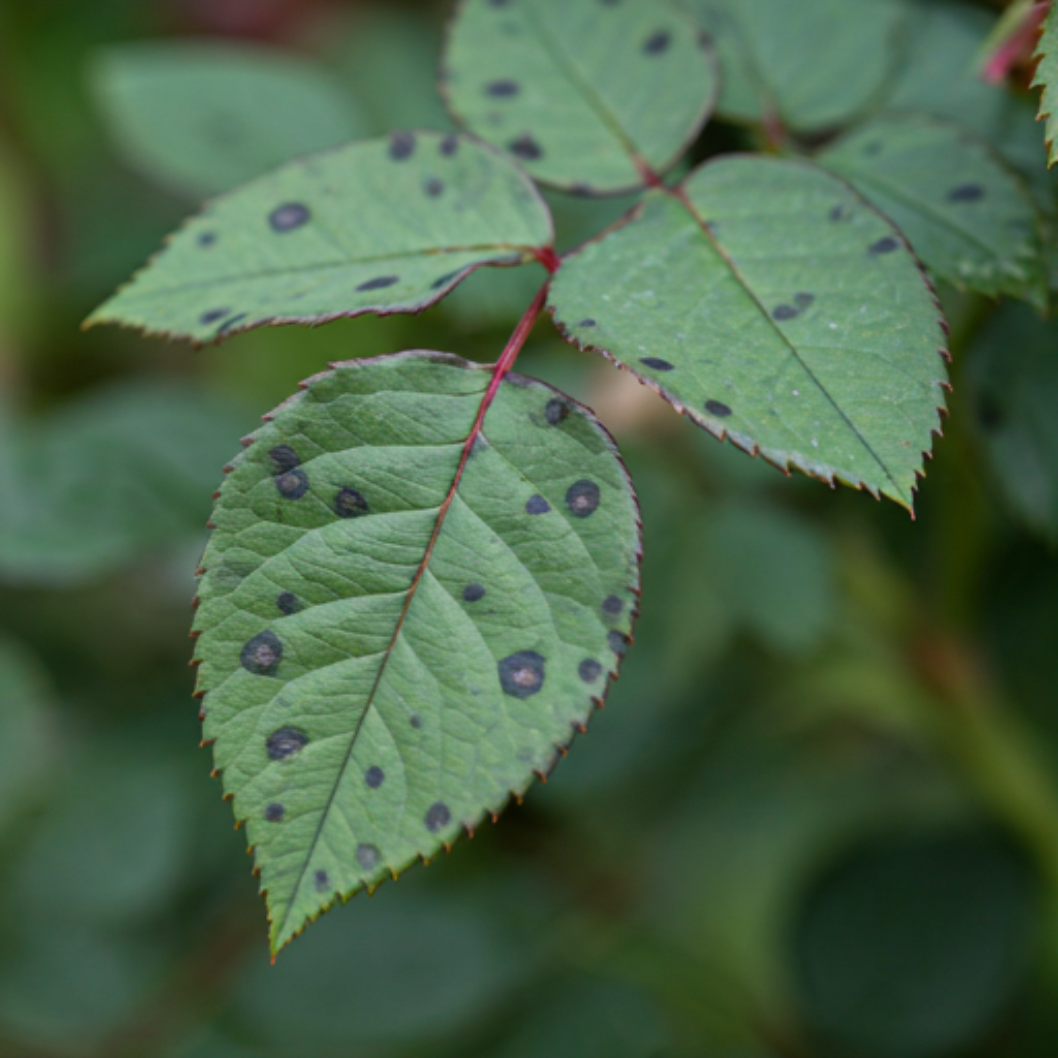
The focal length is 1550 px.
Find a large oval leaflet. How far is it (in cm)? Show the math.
Location: (406, 616)
Edge pixels: (273, 947), (509, 377)
Span in the image = √((509 - 273)² + (947 - 377)²) = 617 px
Actual span ≈ 5.2 cm
Depth = focal length × actual span / span in the image = 1550 × 5.2 / 617 = 13.1 cm
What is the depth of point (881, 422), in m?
0.129
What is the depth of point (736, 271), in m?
0.139
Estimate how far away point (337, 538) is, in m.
0.133
